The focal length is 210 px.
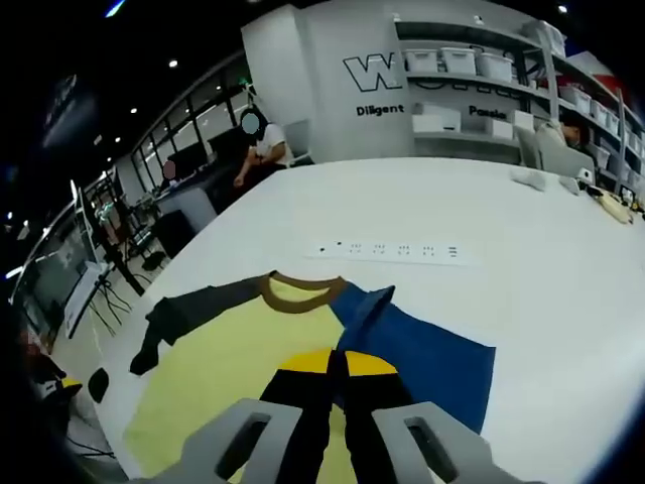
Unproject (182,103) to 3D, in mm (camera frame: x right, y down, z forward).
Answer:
(-2997, -2938, 2596)

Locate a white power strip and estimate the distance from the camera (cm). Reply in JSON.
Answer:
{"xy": [388, 249], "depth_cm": 35.1}

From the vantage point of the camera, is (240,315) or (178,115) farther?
(178,115)

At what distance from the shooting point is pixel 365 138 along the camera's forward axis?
86.22 inches

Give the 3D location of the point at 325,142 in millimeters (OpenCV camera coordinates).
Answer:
(-116, -1327, 2343)

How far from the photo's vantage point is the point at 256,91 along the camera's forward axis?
181.3 centimetres

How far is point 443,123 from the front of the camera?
148.4cm

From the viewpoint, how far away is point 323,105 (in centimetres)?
205.0

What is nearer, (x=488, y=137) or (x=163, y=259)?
(x=488, y=137)

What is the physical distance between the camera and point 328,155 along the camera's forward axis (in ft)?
8.000

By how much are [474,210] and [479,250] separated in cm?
14.6

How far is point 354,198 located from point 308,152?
153.4cm

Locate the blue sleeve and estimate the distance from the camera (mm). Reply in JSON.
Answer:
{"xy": [424, 353], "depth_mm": 196}

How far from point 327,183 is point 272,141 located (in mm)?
1365

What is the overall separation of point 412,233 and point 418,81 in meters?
2.274

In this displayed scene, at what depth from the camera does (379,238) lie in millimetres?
381

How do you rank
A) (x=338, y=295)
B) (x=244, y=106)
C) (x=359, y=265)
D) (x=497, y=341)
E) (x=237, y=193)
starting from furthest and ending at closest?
(x=244, y=106), (x=237, y=193), (x=359, y=265), (x=338, y=295), (x=497, y=341)

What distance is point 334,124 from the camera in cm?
217.6

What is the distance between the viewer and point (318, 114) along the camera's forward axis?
202.6 cm
